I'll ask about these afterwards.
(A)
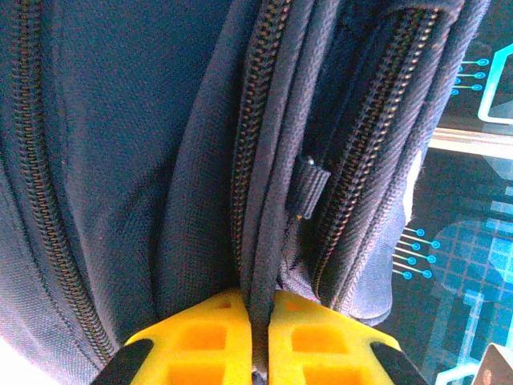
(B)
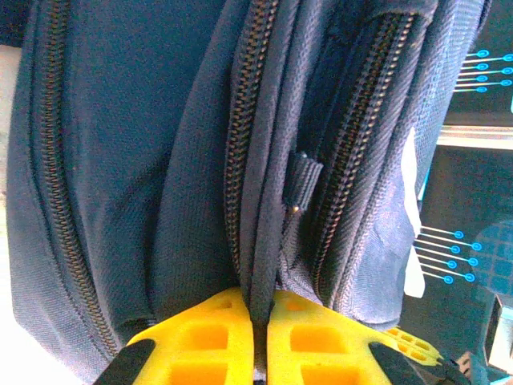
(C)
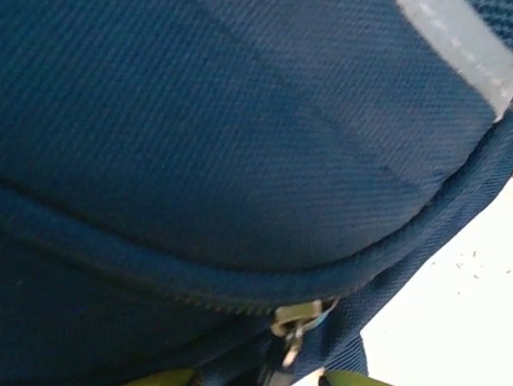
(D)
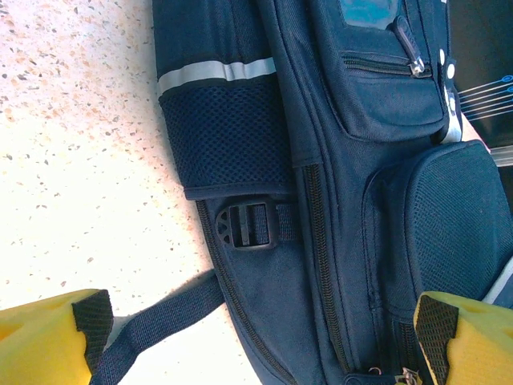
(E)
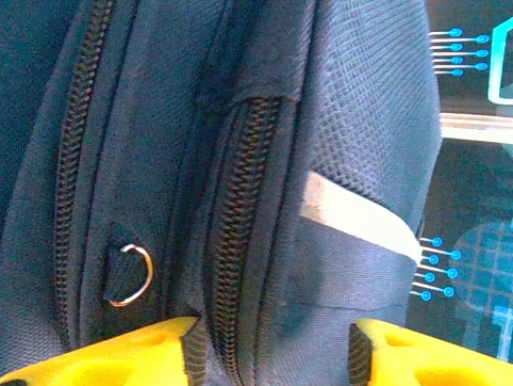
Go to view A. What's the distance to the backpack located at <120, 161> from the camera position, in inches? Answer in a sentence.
The backpack located at <120, 161> appears at a camera distance of 3.7 inches.

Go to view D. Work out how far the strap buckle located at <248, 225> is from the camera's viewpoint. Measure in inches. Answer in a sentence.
The camera sees the strap buckle located at <248, 225> at a depth of 8.0 inches.

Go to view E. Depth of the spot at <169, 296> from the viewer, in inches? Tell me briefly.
The spot at <169, 296> sits 3.6 inches from the camera.

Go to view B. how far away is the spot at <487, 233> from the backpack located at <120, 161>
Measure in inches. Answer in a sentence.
The vector from the backpack located at <120, 161> to the spot at <487, 233> has a length of 33.6 inches.

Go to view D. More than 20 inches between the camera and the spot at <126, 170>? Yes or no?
No

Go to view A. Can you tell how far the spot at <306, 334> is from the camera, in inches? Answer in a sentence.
The spot at <306, 334> lies at roughly 2.7 inches from the camera.

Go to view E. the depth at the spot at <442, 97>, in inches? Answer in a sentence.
The camera is separated from the spot at <442, 97> by 32.2 inches.

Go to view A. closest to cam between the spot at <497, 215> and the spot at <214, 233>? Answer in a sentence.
Between the spot at <497, 215> and the spot at <214, 233>, the lens is nearest to the spot at <214, 233>.

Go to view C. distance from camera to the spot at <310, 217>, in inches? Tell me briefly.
The spot at <310, 217> sits 2.8 inches from the camera.

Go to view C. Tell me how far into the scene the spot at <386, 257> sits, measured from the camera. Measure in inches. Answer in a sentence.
By my estimate, the spot at <386, 257> is 3.1 inches from the camera.

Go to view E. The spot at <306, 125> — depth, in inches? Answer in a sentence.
Measured from the camera, the spot at <306, 125> is 3.0 inches away.

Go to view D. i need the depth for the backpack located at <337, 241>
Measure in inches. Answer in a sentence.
From where the picture was taken, the backpack located at <337, 241> is about 6.9 inches away.

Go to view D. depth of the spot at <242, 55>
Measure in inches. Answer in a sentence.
Along the camera's viewing axis, the spot at <242, 55> is 7.5 inches out.

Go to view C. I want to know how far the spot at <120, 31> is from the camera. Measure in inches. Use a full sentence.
The camera's distance to the spot at <120, 31> comes out to 2.2 inches.

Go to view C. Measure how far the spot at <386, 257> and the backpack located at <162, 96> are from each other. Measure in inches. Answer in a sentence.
The distance from the spot at <386, 257> to the backpack located at <162, 96> is 1.7 inches.

